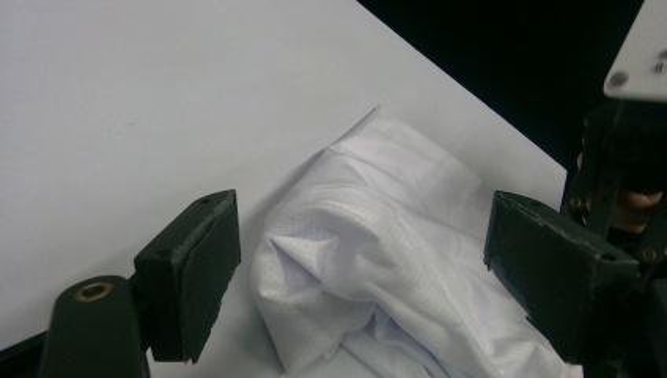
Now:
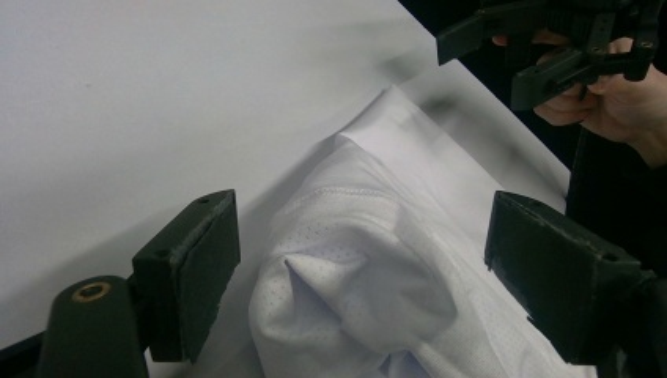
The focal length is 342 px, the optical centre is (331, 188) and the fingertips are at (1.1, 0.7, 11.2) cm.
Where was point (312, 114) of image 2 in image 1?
[307, 132]
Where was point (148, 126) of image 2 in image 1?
[174, 152]
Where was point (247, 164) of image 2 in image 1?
[251, 177]
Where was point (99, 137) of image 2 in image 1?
[139, 162]
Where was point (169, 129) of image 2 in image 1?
[189, 153]
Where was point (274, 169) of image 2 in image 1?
[273, 179]
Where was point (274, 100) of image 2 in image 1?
[274, 123]
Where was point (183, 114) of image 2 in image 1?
[200, 140]
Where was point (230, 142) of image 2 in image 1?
[236, 160]
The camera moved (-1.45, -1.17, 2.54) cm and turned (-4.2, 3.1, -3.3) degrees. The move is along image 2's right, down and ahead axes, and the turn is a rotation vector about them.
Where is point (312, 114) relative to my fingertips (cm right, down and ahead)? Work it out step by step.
Match in image 1: (307, 132)
Lens distortion: small
With the camera's turn undone = (307, 132) rotated by (4.2, -3.1, 3.3) degrees = (292, 104)
Disparity in x = 292 − 312 = -20 px
Pixels from centre = 292 − 331 = -39 px
Depth = (focal length × move right − pixels from centre × move ahead) / disparity = (342 × (-1.45) − (-39) × 2.54) / (-20) = (-495.9 − (-99.06)) / (-20) = -396.84 / (-20) = 19.8 cm
Right of the camera = (x − centre x) × depth / focal length = (312 − 331) × 19.8 / 342 = -1.1 cm
Down from the camera = (y − centre y) × depth / focal length = (114 − 188) × 19.8 / 342 = -4.3 cm
Offset = (right, down, depth) − fingertips = (-1.1, -4.3, 19.8) − (1.1, 0.7, 11.2) = (-2.2, -5.0, 8.6) cm
Between the fingers? no
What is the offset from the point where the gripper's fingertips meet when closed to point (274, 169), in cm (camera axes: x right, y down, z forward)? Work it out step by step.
Match in image 1: (273, 179)
Lens distortion: small
With the camera's turn undone = (273, 179) rotated by (4.2, -3.1, 3.3) degrees = (255, 150)
Disparity in x = 255 − 274 = -19 px
Pixels from centre = 255 − 331 = -76 px
Depth = (focal length × move right − pixels from centre × move ahead) / disparity = (342 × (-1.45) − (-76) × 2.54) / (-19) = (-495.9 − (-193.04)) / (-19) = -302.86 / (-19) = 15.9 cm
Right of the camera = (x − centre x) × depth / focal length = (274 − 331) × 15.9 / 342 = -2.7 cm
Down from the camera = (y − centre y) × depth / focal length = (169 − 188) × 15.9 / 342 = -0.9 cm
Offset = (right, down, depth) − fingertips = (-2.7, -0.9, 15.9) − (1.1, 0.7, 11.2) = (-3.8, -1.6, 4.7) cm
Between the fingers? no
